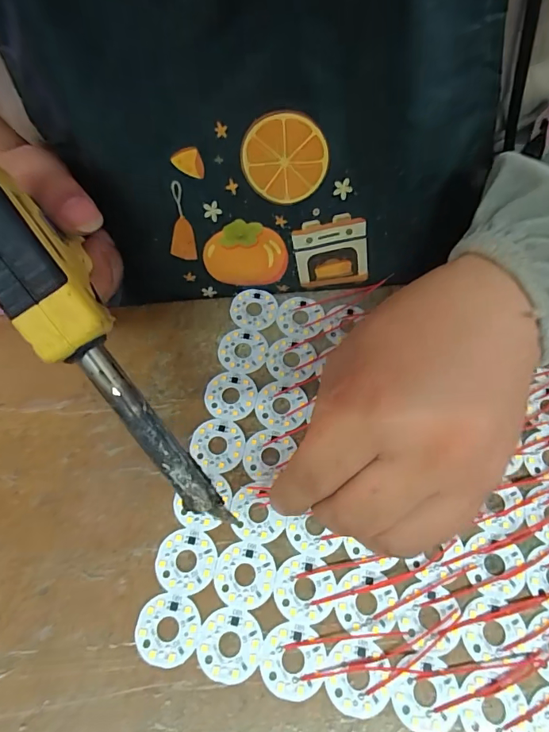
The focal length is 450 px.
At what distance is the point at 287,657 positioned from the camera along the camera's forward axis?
21.2cm

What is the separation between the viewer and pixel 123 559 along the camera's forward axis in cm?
23.1

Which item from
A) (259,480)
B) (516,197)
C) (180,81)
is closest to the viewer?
(516,197)

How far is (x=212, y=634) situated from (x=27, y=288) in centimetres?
17.6

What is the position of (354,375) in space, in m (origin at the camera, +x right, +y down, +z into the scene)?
(0.029, 0.003, 0.164)

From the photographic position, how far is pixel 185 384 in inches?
10.70

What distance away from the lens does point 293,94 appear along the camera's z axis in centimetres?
20.7

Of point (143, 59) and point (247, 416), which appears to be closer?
point (143, 59)

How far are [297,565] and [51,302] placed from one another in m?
0.169

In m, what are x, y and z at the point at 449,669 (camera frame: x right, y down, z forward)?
(0.082, 0.142, 0.209)

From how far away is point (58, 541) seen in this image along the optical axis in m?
0.235

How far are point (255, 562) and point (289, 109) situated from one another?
22.3 cm

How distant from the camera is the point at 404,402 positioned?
15.1 centimetres

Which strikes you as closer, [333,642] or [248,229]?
[333,642]

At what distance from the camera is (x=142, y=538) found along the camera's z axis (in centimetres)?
23.6

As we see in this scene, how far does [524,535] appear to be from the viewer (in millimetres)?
235

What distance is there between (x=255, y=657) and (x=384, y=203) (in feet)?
0.785

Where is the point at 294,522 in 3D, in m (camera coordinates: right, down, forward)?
(0.011, 0.083, 0.237)

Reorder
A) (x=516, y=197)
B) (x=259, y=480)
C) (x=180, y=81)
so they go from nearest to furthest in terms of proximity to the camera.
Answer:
1. (x=516, y=197)
2. (x=180, y=81)
3. (x=259, y=480)

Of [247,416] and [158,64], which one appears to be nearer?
[158,64]

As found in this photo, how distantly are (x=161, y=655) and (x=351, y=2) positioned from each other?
295mm

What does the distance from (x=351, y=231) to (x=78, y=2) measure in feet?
0.536

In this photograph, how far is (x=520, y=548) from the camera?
0.761 ft
